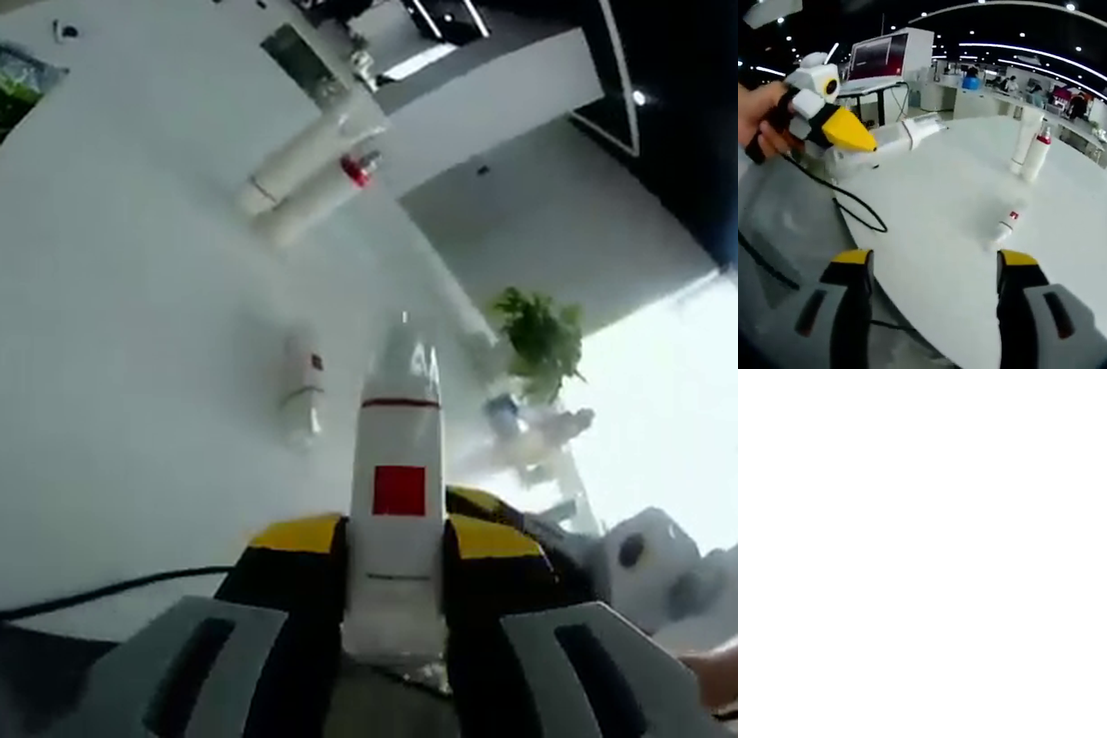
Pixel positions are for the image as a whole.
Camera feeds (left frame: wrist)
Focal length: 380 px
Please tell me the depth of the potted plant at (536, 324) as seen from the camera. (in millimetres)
It's roughly 1090 mm from the lens.
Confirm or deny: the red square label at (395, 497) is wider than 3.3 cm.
no
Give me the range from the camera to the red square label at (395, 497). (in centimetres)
Depth: 10.2 cm.
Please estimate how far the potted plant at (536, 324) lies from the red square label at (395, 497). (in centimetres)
The distance is about 107.7 cm.
